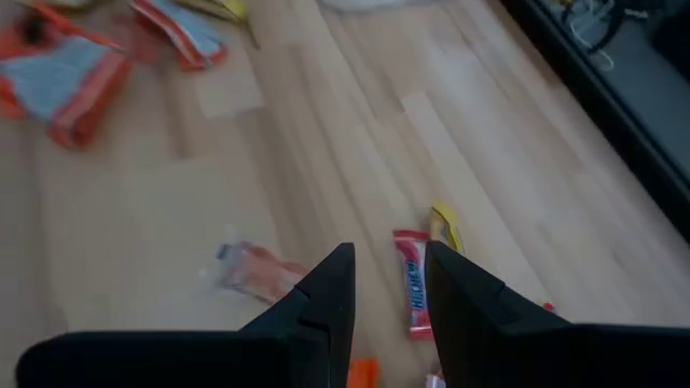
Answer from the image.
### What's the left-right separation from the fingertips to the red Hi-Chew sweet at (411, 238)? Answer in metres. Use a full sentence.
Compared with the fingertips, the red Hi-Chew sweet at (411, 238) sits off to the side by 0.027 m right.

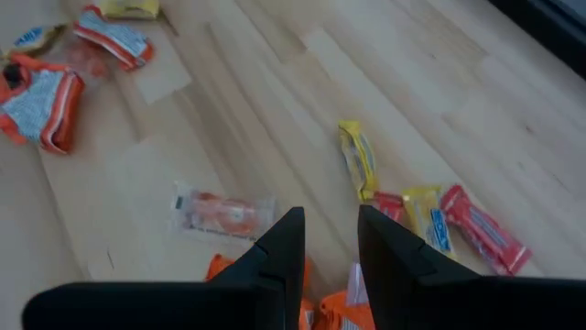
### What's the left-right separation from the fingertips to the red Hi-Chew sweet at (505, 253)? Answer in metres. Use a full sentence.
Compared with the fingertips, the red Hi-Chew sweet at (505, 253) sits off to the side by 0.121 m right.

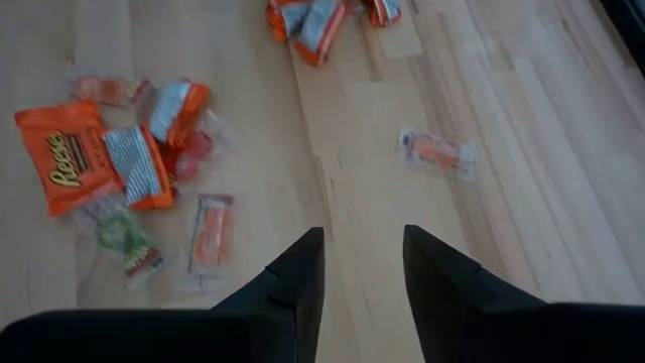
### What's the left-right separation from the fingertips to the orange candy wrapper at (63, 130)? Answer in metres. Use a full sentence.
Compared with the fingertips, the orange candy wrapper at (63, 130) sits off to the side by 0.207 m left.

